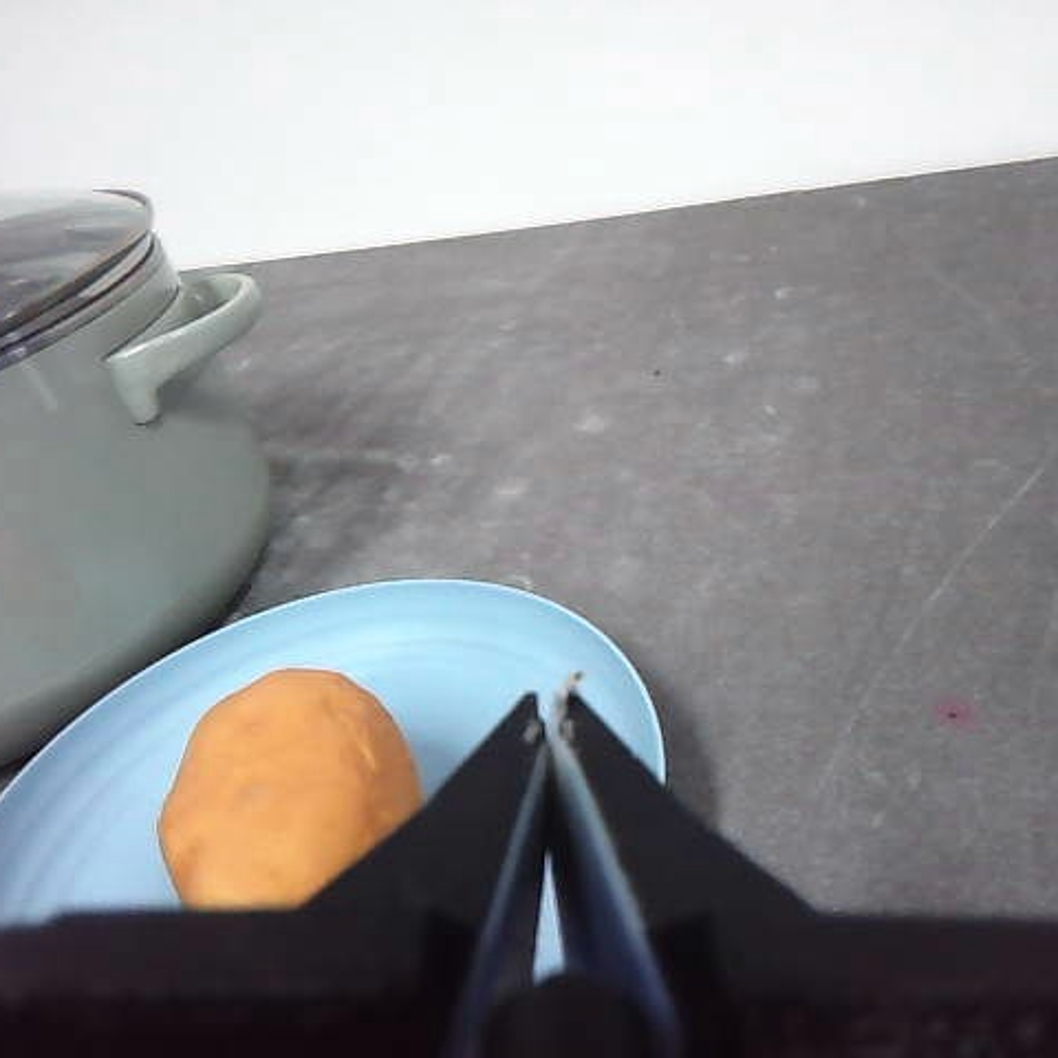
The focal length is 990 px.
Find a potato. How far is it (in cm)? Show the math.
Position in the image: (289, 787)
Opposite edges: (171, 875), (382, 705)
Size in the image = √((382 − 171)² + (875 − 705)²) = 271 px
Physical size ≈ 6.4 cm
Distance from the camera = focal length × physical size / size in the image = 990 × 6.4 / 271 = 23.4 cm
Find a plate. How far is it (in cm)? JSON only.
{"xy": [446, 640], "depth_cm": 34.4}
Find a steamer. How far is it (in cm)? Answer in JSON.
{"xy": [3, 488], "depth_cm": 30.0}
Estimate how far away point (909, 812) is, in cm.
25.8
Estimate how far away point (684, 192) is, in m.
0.739
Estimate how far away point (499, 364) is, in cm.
56.4
